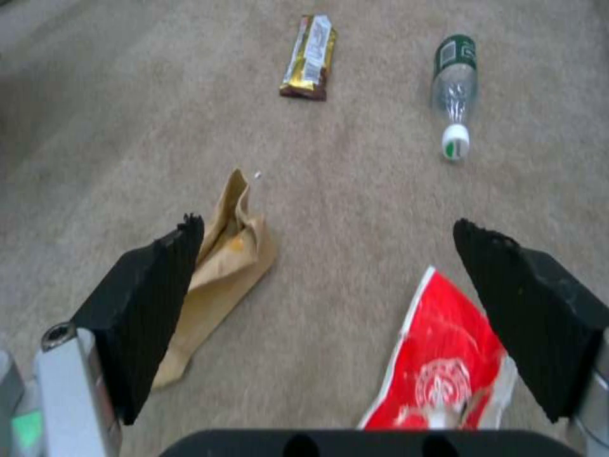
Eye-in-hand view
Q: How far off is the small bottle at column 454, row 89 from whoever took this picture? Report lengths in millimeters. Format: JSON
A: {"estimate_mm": 415}
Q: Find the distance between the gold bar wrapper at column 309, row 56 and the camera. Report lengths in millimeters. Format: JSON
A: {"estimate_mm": 497}
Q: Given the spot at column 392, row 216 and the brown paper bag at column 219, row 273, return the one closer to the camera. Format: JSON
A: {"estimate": "brown paper bag at column 219, row 273"}
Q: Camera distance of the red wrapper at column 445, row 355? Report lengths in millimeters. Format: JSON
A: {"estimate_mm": 249}
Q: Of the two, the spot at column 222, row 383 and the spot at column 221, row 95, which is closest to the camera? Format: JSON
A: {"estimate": "spot at column 222, row 383"}
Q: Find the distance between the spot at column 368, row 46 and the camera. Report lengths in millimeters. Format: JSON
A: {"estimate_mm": 549}
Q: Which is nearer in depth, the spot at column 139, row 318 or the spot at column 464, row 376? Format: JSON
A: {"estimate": "spot at column 139, row 318"}
